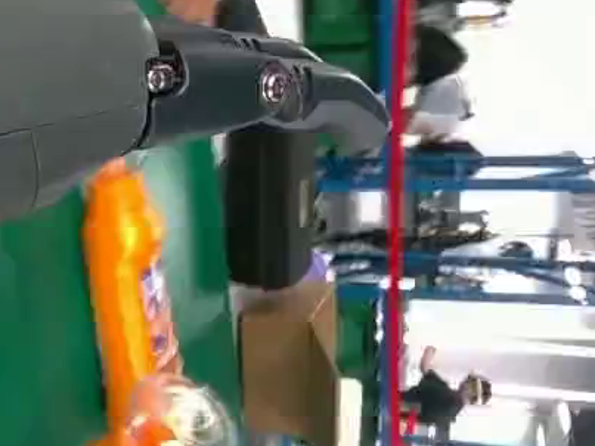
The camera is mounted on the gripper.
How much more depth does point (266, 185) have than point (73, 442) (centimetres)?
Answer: approximately 39 centimetres
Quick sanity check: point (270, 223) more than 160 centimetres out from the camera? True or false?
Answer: false
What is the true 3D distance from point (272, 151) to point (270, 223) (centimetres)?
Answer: approximately 11 centimetres
